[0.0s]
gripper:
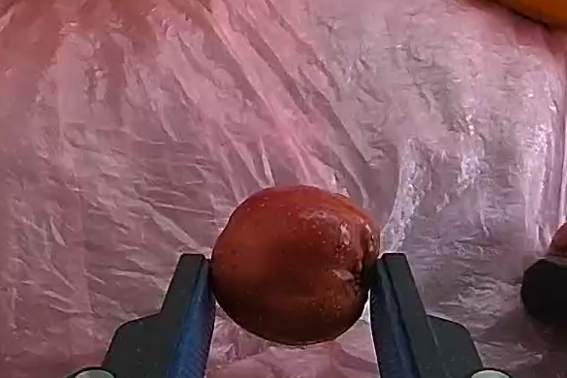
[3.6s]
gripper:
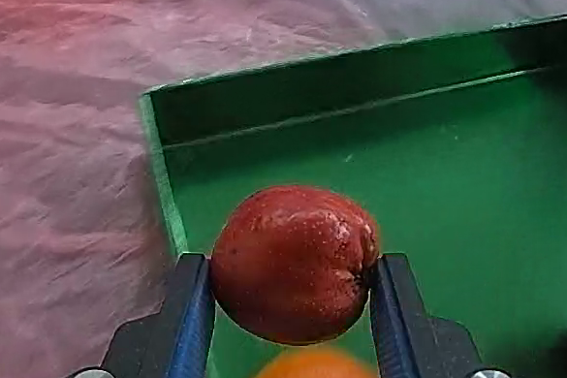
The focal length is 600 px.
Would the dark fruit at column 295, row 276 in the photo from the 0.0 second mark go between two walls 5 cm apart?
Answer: yes
